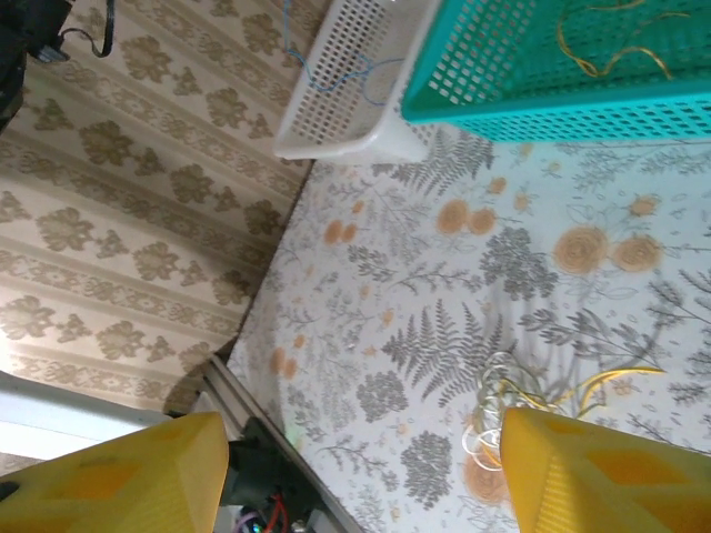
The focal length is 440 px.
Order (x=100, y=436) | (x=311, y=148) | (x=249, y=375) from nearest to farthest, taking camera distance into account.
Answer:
(x=100, y=436)
(x=311, y=148)
(x=249, y=375)

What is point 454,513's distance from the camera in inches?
13.70

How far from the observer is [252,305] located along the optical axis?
0.743 m

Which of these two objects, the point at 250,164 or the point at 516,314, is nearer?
the point at 516,314

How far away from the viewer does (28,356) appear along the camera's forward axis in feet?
2.087

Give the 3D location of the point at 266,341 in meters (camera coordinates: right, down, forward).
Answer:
(-0.142, 0.116, 0.666)

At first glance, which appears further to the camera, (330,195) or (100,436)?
(330,195)

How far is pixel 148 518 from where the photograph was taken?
0.061m

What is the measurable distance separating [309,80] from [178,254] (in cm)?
35.6

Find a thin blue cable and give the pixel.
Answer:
(354, 74)

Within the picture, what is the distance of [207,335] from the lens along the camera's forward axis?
0.783m

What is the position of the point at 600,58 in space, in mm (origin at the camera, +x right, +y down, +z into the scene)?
(219, -188, 389)

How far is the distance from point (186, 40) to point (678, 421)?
764 mm

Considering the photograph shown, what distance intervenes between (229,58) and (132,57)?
0.482ft

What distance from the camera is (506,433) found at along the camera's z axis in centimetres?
9.2

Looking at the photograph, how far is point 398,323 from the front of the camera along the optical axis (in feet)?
1.542

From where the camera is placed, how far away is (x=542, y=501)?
75 millimetres

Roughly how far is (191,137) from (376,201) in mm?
344
